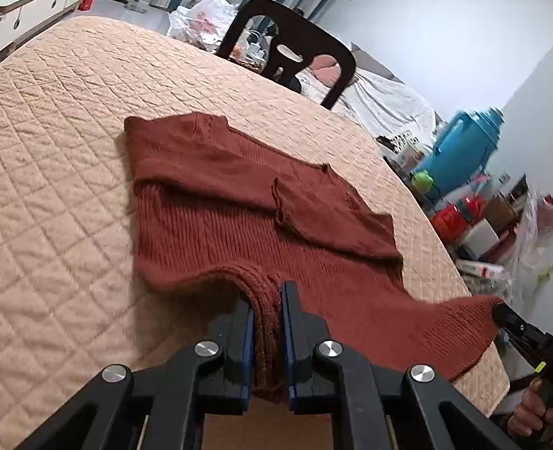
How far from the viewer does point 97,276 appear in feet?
0.58

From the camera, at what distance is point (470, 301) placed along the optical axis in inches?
9.92

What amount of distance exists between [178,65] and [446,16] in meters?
2.95

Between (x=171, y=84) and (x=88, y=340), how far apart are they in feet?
1.23

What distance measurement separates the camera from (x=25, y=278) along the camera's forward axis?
141mm

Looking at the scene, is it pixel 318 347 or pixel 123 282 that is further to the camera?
pixel 123 282

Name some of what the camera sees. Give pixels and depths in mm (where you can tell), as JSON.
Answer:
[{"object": "rust-red knitted sweater", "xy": [231, 210], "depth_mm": 284}, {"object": "sideboard", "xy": [25, 5]}, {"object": "blue thermos", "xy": [462, 151], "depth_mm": 739}, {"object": "beige quilted table cover", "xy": [5, 216], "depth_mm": 150}]

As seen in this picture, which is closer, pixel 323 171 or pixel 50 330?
pixel 50 330

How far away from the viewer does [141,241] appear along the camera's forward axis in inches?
8.33

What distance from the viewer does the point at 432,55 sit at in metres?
2.15

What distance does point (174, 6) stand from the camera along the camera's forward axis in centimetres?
300.1

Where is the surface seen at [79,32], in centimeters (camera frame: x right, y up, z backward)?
(-32.6, 31.6, -34.5)

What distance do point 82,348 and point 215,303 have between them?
0.10 meters

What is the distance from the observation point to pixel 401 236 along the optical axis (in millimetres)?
503

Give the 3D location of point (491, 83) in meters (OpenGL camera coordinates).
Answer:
(1.671, 1.052, -1.684)

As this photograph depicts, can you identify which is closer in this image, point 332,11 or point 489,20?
point 489,20

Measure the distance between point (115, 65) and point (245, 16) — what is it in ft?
1.55

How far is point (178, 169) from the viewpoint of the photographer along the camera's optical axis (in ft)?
0.87
